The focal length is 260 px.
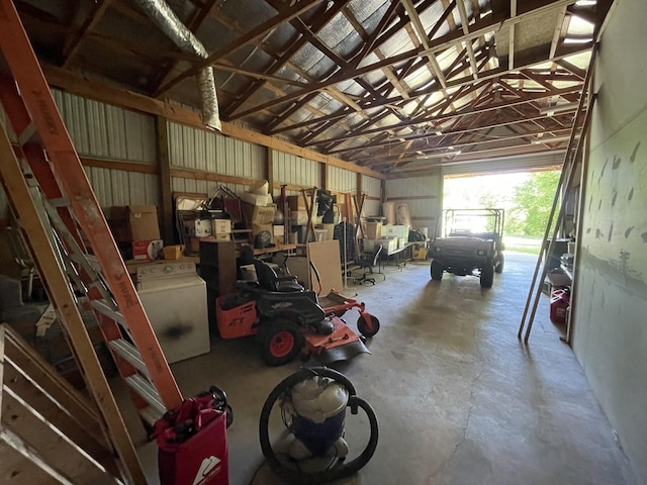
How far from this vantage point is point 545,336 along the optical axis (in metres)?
3.08

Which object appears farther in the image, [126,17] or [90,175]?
[90,175]

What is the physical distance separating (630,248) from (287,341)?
2.67 meters

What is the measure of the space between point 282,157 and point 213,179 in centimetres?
196

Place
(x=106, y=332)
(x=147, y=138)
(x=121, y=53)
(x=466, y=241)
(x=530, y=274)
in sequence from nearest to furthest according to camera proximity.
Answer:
(x=106, y=332) → (x=121, y=53) → (x=147, y=138) → (x=466, y=241) → (x=530, y=274)

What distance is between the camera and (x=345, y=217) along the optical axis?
7.89m

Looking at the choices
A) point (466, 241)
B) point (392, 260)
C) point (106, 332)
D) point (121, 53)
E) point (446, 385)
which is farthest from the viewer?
point (392, 260)

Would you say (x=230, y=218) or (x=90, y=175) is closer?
(x=90, y=175)

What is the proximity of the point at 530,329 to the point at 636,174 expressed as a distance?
2118 millimetres

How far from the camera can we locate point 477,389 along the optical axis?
2.16 metres

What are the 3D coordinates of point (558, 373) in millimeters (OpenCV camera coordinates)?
(2164, 1205, 2381)

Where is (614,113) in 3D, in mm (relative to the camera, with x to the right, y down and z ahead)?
(2292, -1016, 2039)

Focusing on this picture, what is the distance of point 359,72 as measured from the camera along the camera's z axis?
3.41 metres

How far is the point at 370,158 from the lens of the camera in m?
8.80

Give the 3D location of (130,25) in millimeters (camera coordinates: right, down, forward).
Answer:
(-2151, -2422, 2889)

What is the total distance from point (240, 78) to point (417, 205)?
25.4 feet

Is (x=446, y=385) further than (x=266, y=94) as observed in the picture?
No

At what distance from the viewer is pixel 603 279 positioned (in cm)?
206

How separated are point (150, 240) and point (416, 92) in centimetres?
465

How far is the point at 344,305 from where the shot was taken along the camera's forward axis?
3148mm

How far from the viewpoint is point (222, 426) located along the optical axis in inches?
45.0

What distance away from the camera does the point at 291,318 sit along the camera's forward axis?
2.66m

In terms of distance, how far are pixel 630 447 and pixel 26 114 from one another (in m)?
3.68
